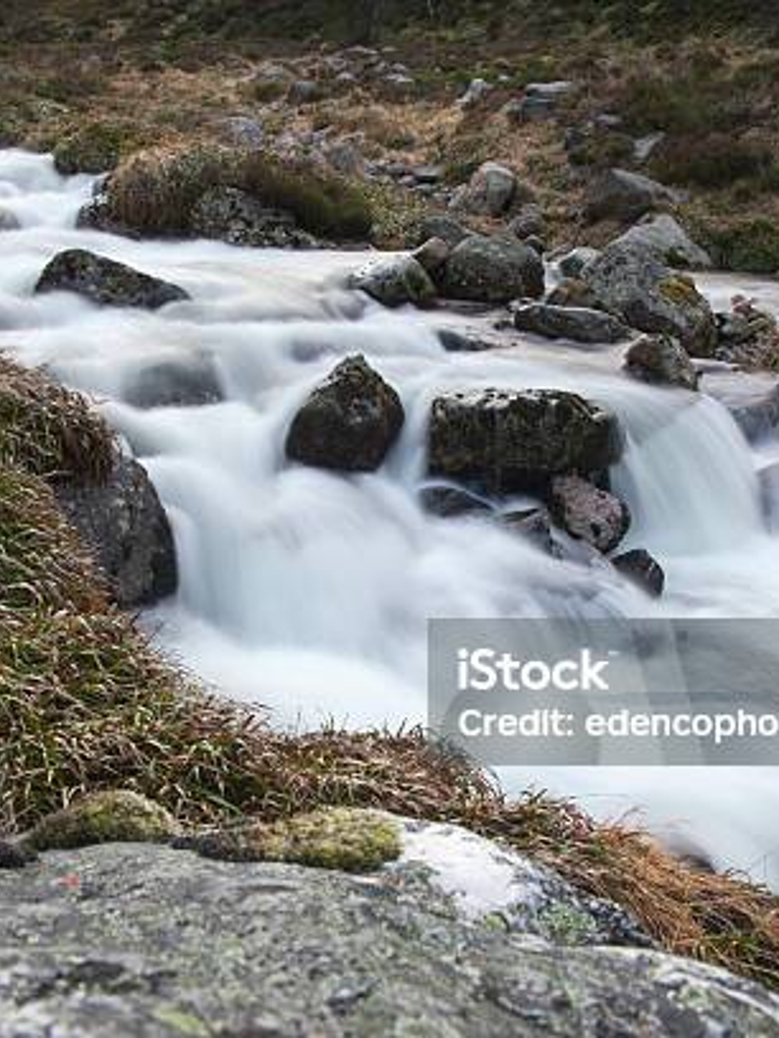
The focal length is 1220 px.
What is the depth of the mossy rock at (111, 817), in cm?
306.4
